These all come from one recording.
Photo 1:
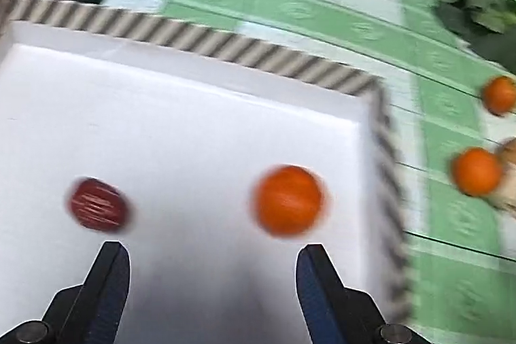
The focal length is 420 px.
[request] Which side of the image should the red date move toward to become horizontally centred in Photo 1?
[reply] right
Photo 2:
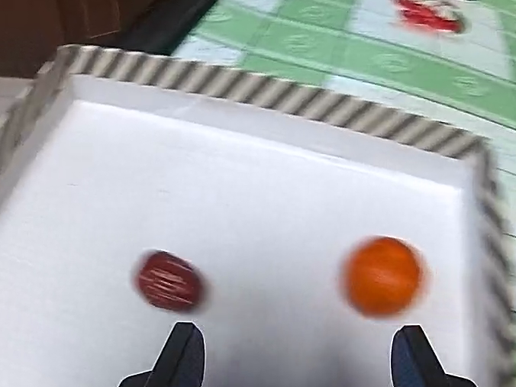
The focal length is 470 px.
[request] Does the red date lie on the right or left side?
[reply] left
